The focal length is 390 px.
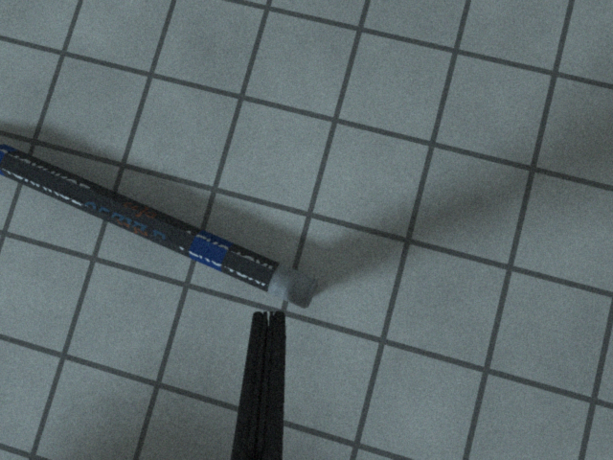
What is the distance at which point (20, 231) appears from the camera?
141 mm

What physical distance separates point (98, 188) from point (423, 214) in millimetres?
114

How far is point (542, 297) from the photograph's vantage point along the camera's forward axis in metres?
0.132

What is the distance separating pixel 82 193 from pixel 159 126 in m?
0.036

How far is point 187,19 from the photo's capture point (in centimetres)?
14.6

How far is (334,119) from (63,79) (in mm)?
104

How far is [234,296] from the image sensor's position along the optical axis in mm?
136

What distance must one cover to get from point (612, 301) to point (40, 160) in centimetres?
20.4

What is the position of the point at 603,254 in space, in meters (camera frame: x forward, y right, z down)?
(0.133, 0.101, 0.008)

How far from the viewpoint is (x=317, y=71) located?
0.142 metres

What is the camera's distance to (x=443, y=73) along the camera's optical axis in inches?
5.53

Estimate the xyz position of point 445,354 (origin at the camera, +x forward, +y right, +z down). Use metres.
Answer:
(0.132, 0.047, 0.042)

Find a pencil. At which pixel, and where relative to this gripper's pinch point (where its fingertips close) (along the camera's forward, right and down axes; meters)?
(143, 220), offset (0.012, -0.044, -0.032)

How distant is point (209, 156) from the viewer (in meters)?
0.141

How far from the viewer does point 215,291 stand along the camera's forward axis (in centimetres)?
13.7
